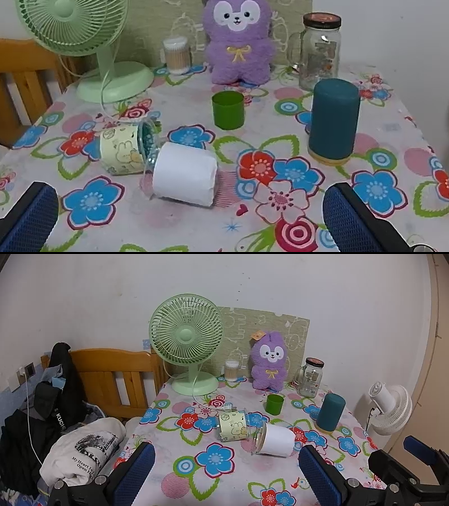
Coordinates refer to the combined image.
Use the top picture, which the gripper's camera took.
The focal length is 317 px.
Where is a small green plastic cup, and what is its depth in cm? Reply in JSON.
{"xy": [227, 109], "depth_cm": 48.1}
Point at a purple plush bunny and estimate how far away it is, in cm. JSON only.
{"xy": [238, 31], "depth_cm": 59.0}
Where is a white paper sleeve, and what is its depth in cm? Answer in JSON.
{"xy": [183, 173], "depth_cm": 33.9}
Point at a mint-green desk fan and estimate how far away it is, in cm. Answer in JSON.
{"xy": [73, 11], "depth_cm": 49.6}
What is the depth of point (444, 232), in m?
0.25
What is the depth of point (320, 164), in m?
0.40
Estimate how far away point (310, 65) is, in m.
0.55
